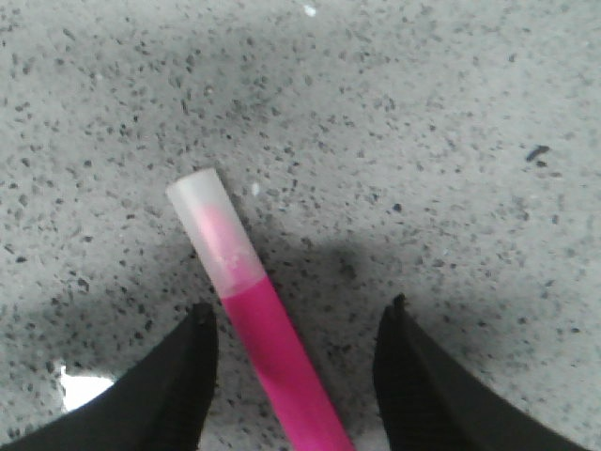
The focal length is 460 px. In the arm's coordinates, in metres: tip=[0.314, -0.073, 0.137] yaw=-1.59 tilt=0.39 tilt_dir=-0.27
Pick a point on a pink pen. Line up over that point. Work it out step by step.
Pink pen: at (303, 408)
Spot straight below the gripper: (291, 322)
Error right in the picture ≈ 0.004 m
Error up in the picture ≈ -0.024 m
Picture right, in the arm's axes = (cos(yaw), sin(yaw)) = (cos(-1.59), sin(-1.59)) = (-0.019, -1.000)
Picture up, in the arm's axes = (-sin(yaw), cos(yaw)) = (1.000, -0.019)
Move = error right × picture right + error up × picture up = 0.004 × (-0.019, -1.000) + (-0.024) × (1.000, -0.019) = (-0.024, -0.004) m
New position = tip + move = (0.314, -0.073) + (-0.024, -0.004) = (0.290, -0.077) m
Length of the move = √((-0.024)² + (-0.004)²) = 0.024 m
Already lined up (within 0.02 m)? 0.024 ≥ 0.02, so no
